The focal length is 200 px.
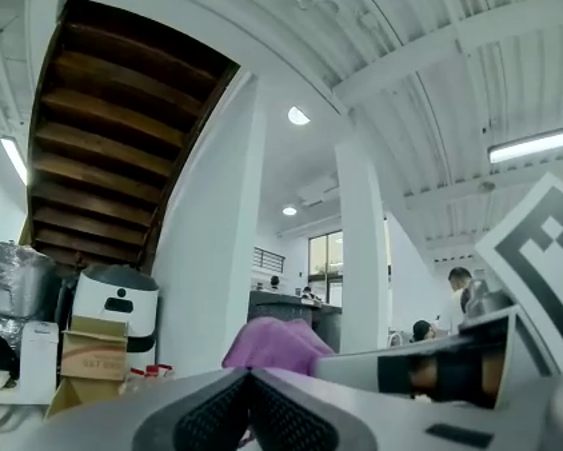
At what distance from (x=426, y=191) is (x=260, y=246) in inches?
192.17

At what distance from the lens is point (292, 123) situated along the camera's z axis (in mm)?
4484

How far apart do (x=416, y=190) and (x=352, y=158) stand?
5.216 ft

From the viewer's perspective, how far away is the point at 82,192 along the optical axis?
1.290 metres

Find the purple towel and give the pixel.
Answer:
(276, 343)

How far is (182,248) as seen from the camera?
1239mm

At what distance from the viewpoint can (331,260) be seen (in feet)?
22.398

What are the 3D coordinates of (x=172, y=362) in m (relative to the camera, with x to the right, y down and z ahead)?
(-0.597, 0.745, 0.839)

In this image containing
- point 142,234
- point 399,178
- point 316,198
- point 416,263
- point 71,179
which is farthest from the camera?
point 316,198

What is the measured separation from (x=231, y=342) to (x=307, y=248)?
7095 mm

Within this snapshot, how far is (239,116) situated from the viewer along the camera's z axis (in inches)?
48.02

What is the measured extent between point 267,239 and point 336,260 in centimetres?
245.0

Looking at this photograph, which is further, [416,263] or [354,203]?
[416,263]

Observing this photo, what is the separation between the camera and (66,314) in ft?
3.257

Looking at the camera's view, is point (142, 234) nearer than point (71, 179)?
No

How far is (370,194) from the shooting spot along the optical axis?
1371mm

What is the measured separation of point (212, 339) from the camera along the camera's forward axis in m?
0.635

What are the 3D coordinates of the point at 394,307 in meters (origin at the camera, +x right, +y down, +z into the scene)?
(3.307, 2.193, 5.171)
